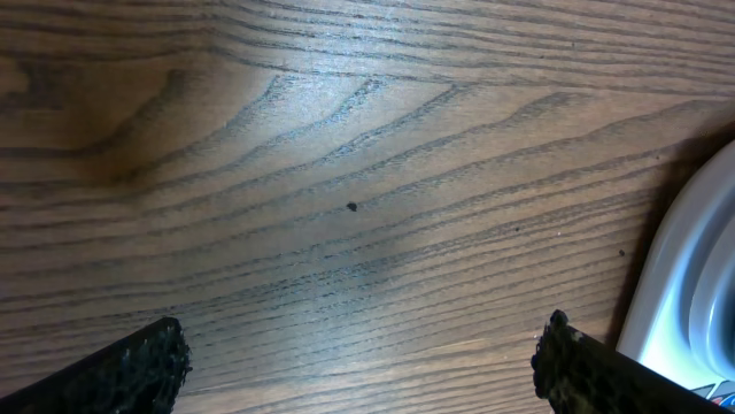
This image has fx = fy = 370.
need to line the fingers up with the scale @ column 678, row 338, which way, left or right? right
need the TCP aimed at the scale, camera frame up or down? down
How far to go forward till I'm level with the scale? 7.6 cm
